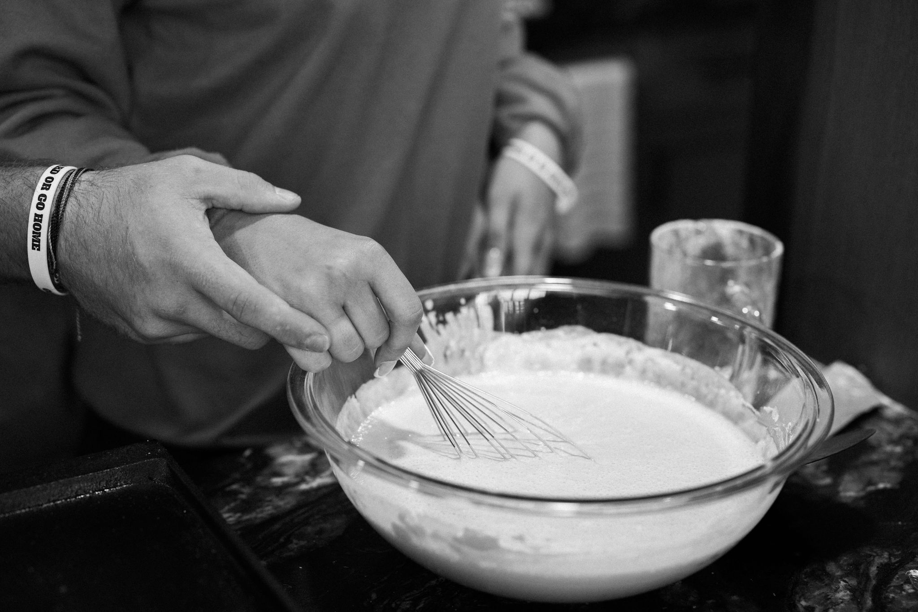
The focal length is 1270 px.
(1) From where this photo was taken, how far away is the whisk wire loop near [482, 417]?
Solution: 684mm.
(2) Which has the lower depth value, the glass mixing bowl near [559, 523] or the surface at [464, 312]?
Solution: The glass mixing bowl near [559, 523].
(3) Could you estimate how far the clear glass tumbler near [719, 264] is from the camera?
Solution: 737mm.
